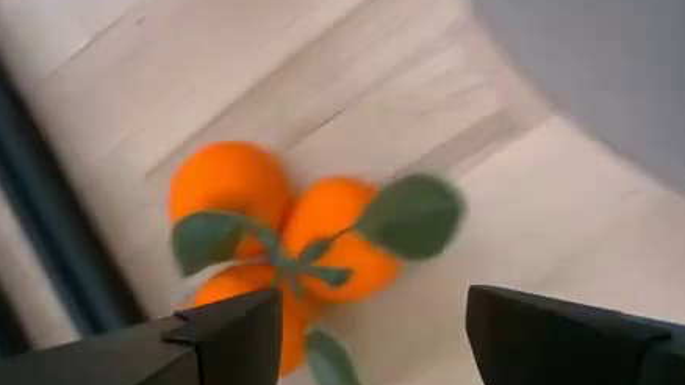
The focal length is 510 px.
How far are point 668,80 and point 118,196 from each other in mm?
216

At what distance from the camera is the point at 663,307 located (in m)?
0.178

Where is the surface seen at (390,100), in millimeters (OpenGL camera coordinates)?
(18, 35, -200)

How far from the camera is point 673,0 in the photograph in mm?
197

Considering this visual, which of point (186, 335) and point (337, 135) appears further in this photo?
point (337, 135)

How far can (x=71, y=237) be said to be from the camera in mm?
198

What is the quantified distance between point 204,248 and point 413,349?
0.084 metres

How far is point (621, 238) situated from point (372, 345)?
0.097 metres

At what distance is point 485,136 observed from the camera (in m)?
0.194

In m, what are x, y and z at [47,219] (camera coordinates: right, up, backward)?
(-0.120, -0.011, -0.200)

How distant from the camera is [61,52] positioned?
216mm

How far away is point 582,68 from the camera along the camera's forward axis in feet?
0.641

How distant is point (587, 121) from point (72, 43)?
21.1 cm

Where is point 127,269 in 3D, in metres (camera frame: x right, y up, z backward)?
(-0.086, -0.031, -0.197)

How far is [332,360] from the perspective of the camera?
7.22 inches

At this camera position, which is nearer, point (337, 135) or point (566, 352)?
point (566, 352)

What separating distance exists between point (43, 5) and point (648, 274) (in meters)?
0.267

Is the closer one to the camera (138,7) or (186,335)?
(186,335)

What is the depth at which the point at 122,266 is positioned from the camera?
0.647 feet

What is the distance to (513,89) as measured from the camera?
197 millimetres

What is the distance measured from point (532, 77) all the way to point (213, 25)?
5.08 inches
